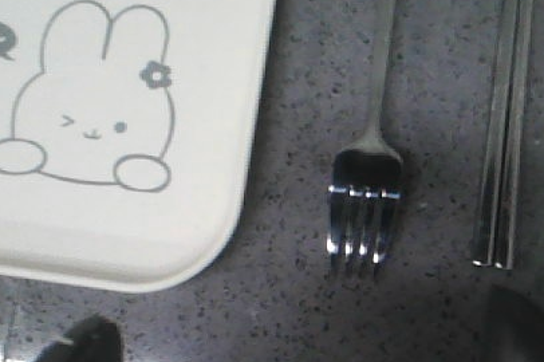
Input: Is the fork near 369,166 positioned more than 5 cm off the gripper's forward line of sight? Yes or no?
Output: No
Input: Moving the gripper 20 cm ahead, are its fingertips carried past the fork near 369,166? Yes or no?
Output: Yes
